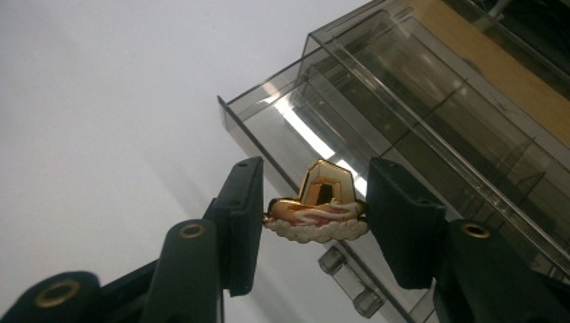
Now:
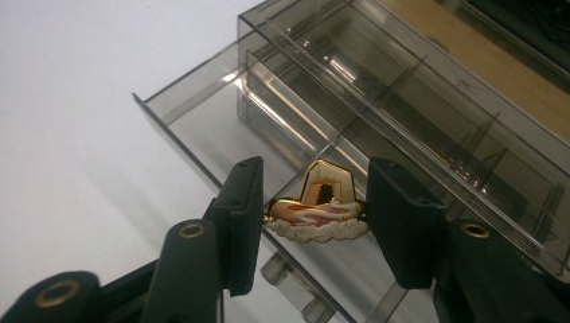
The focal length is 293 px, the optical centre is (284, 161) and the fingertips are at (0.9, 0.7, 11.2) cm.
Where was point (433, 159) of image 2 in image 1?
[478, 175]
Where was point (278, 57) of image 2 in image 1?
[336, 68]
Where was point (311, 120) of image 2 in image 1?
[363, 130]
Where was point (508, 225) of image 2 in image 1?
[544, 239]
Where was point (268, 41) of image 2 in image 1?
[330, 54]
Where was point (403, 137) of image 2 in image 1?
[452, 153]
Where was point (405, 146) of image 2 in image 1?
[454, 161]
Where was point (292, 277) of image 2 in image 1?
[346, 269]
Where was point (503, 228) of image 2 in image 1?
[539, 241]
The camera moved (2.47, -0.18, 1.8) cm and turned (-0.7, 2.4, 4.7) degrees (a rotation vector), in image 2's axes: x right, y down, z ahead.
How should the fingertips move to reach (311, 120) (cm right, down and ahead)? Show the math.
In image 1: (363, 130)
Lens distortion: small
Corrected for the turn = (363, 130) rotated by (0.7, -2.4, -4.7) degrees = (347, 121)
Shift in x = 347 - 311 = 36 px
Pixels from centre = 347 - 284 = 63 px
Depth = (focal length * move right - pixels from centre * move ahead) / shift = (293 * 2.47 - 63 * 1.8) / 36 = (723.71 - 113.4) / 36 = 610.31 / 36 = 17.0 cm
Right of the camera = (x - centre x) * depth / focal length = (311 - 284) * 17.0 / 293 = 1.6 cm
Down from the camera = (y - centre y) * depth / focal length = (120 - 161) * 17.0 / 293 = -2.4 cm
From the fingertips = (right, down, depth) - fingertips = (1.6, -2.4, 17.0) - (0.9, 0.7, 11.2) = (0.7, -3.1, 5.8) cm
Between the fingers? no
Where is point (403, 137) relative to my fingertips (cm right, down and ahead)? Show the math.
In image 1: (452, 153)
Lens distortion: small
Corrected for the turn = (452, 153) rotated by (0.7, -2.4, -4.7) degrees = (435, 137)
Shift in x = 435 - 403 = 32 px
Pixels from centre = 435 - 284 = 151 px
Depth = (focal length * move right - pixels from centre * move ahead) / shift = (293 * 2.47 - 151 * 1.8) / 32 = (723.71 - 271.8) / 32 = 451.91 / 32 = 14.1 cm
Right of the camera = (x - centre x) * depth / focal length = (403 - 284) * 14.1 / 293 = 5.7 cm
Down from the camera = (y - centre y) * depth / focal length = (137 - 161) * 14.1 / 293 = -1.2 cm
From the fingertips = (right, down, depth) - fingertips = (5.7, -1.2, 14.1) - (0.9, 0.7, 11.2) = (4.8, -1.9, 2.9) cm
Between the fingers? no
